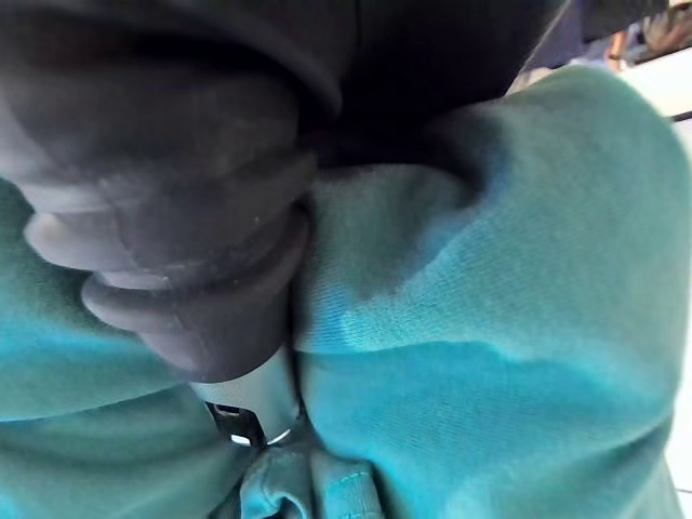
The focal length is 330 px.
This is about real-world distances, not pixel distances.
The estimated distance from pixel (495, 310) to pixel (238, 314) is 5.0 centimeters.
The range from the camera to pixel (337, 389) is 7.9 centimeters.
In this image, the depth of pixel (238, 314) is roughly 6.1 centimeters.
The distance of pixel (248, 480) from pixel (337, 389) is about 4.4 centimeters.
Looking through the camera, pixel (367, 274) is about 6.3 centimeters away.
